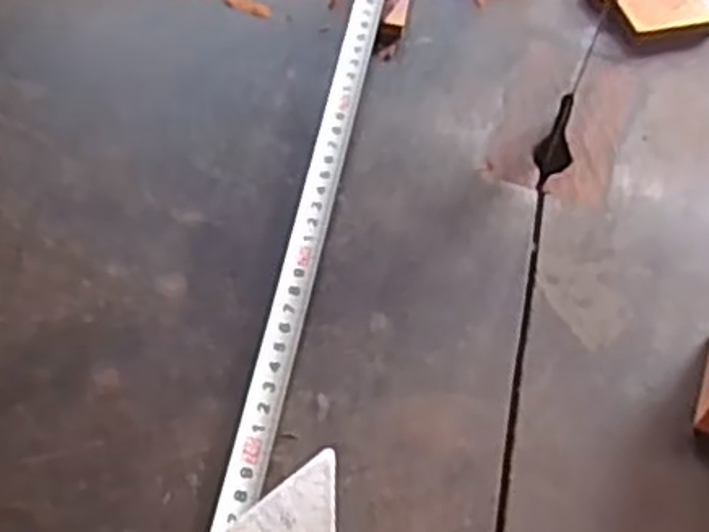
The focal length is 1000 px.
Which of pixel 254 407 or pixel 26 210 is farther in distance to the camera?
pixel 26 210

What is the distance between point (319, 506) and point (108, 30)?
0.311m

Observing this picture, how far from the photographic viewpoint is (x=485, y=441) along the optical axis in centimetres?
42.1

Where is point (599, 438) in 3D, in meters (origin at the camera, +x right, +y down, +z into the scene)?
(0.102, 0.072, 0.427)

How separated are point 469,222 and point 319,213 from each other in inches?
2.87

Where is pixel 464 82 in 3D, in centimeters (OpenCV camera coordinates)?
(5.9, -10.0, 54.7)

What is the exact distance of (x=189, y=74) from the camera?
21.00 inches

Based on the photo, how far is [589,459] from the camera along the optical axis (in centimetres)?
42.2

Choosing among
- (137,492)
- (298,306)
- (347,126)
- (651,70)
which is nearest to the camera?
(137,492)

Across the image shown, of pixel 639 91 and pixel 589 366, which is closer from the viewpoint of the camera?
pixel 589 366

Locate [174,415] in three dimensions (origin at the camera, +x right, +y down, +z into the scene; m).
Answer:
(-0.075, 0.062, 0.409)

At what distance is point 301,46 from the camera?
21.65 inches

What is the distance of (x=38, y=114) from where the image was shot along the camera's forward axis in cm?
50.2

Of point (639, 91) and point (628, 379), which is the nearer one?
point (628, 379)

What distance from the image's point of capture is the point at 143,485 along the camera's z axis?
391mm

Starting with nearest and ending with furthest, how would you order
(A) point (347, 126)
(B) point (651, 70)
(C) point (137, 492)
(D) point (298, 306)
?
(C) point (137, 492) → (D) point (298, 306) → (A) point (347, 126) → (B) point (651, 70)

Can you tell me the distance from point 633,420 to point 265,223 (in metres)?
0.186

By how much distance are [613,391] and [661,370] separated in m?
0.026

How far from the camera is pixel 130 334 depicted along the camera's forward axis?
432 mm

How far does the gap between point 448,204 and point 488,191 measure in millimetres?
23

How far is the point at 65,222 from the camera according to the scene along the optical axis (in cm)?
46.3

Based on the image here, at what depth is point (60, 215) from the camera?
1.528 feet

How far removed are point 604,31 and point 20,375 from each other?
0.374 m
